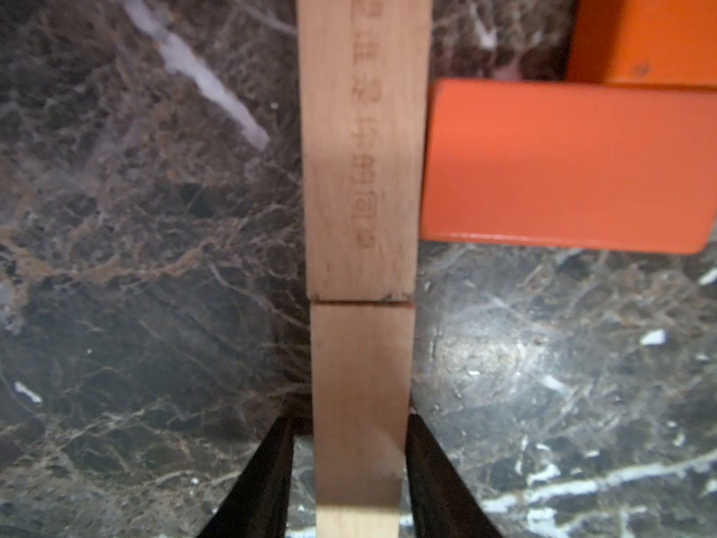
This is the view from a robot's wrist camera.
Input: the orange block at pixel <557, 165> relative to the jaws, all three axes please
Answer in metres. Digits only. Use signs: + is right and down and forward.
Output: (0.042, -0.077, -0.001)
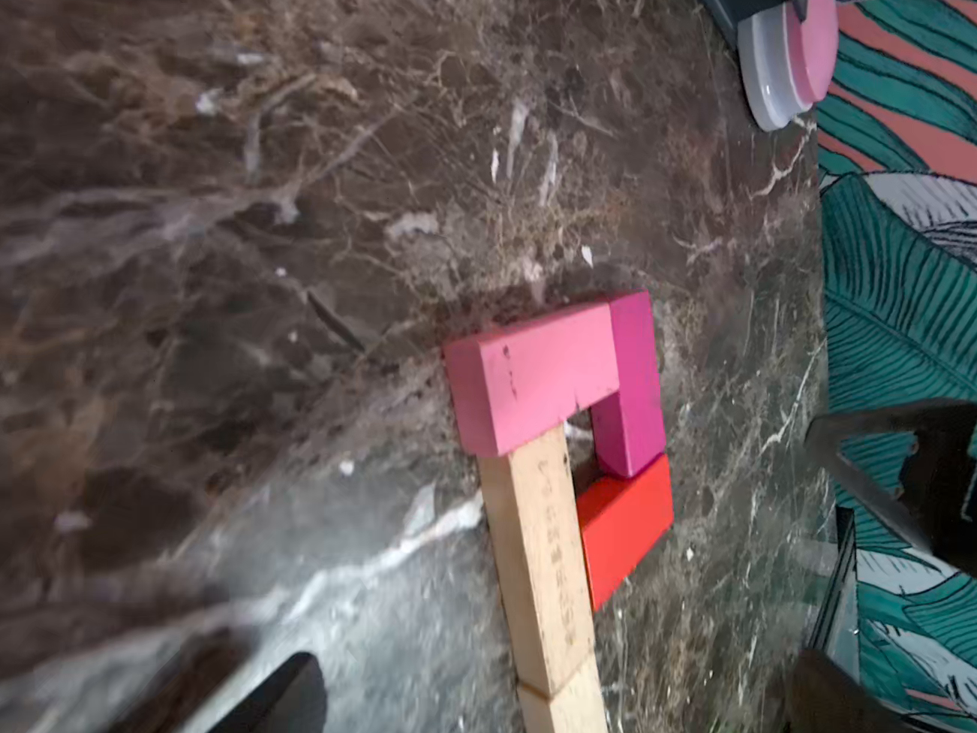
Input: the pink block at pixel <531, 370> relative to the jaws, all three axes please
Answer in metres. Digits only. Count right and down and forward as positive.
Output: (-0.006, -0.029, 0.065)
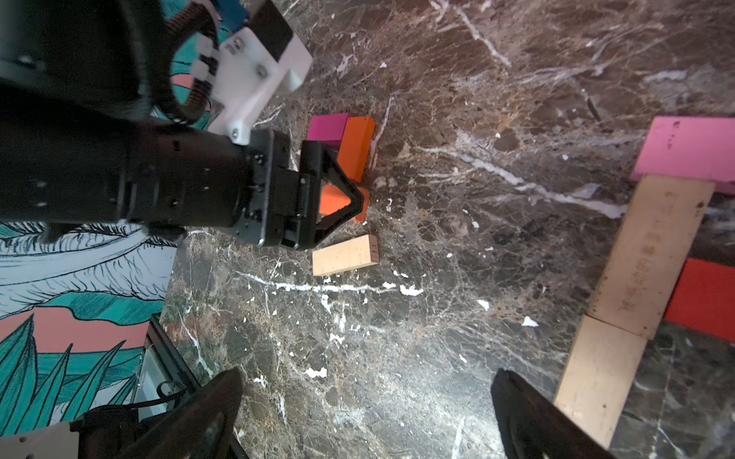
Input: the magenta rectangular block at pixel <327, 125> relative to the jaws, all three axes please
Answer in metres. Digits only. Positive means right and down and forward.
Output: (-0.043, -0.062, 0.250)
